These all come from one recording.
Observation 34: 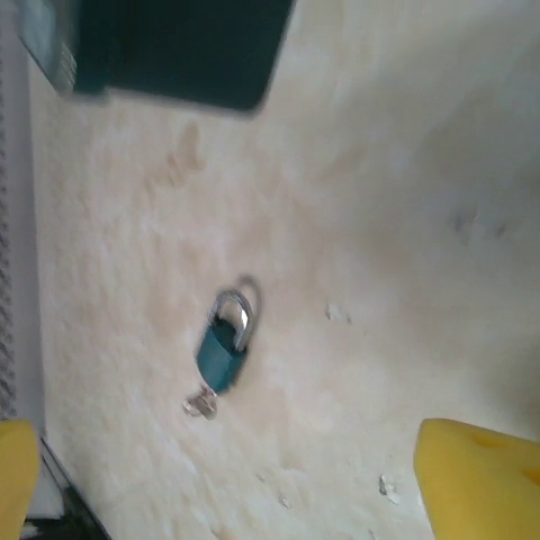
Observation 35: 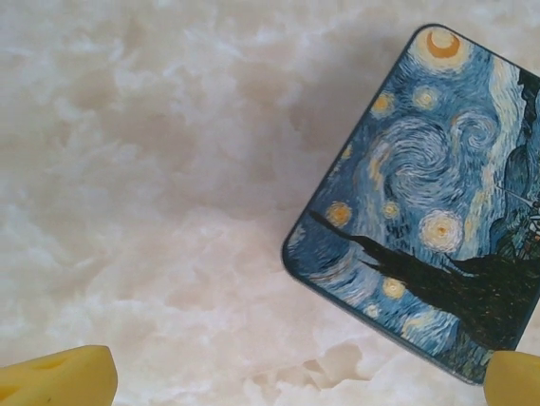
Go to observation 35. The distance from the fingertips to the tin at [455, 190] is 14.8 cm.
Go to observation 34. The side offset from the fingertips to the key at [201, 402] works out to 1.1 cm to the left.
